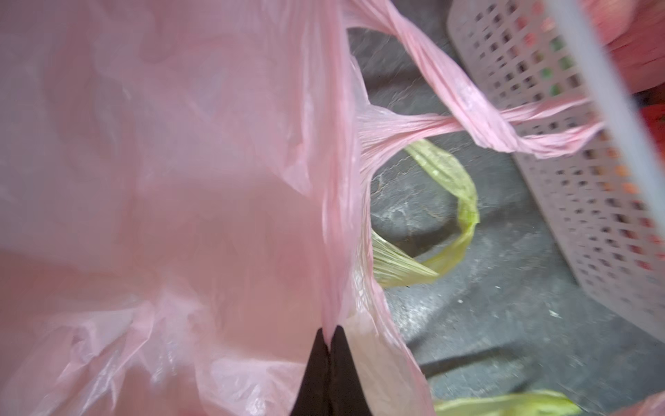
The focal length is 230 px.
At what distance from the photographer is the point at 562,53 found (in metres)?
0.115

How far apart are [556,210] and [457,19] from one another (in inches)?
6.47

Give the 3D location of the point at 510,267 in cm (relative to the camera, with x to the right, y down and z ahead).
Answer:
(16.7, 5.2, 21.5)

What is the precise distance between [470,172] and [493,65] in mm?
81

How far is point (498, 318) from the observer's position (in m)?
0.215

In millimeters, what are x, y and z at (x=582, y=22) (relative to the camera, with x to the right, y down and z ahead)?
(113, -77, 104)

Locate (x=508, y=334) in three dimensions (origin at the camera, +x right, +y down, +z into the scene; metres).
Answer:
(0.166, 0.111, 0.216)

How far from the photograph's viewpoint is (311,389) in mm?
65

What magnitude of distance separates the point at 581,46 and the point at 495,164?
0.118 metres

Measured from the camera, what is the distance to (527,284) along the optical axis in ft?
0.713

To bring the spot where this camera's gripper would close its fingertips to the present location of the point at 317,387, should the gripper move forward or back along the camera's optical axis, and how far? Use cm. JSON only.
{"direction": "back", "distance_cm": 3.0}

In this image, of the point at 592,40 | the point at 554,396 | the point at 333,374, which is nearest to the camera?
the point at 333,374

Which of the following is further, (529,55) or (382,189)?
(382,189)

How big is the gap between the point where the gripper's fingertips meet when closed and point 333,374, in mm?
26

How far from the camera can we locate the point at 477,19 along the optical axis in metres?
0.156

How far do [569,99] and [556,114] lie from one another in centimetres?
1.8

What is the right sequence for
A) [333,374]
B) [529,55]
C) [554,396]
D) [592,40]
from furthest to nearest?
[554,396]
[529,55]
[592,40]
[333,374]

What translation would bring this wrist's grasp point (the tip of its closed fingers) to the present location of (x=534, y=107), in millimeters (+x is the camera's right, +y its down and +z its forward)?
(126, -107, 48)

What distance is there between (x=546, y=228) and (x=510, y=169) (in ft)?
0.210

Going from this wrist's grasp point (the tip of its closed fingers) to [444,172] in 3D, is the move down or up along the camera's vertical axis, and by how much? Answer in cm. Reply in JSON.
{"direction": "up", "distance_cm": 7.9}

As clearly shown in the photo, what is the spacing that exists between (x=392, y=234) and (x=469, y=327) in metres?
0.108

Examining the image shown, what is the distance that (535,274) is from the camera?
0.218 meters

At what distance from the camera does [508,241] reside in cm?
21.5

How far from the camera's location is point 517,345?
21.7cm

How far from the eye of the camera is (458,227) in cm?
21.0

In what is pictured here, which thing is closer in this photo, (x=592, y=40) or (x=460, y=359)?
(x=592, y=40)

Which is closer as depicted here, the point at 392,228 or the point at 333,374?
the point at 333,374
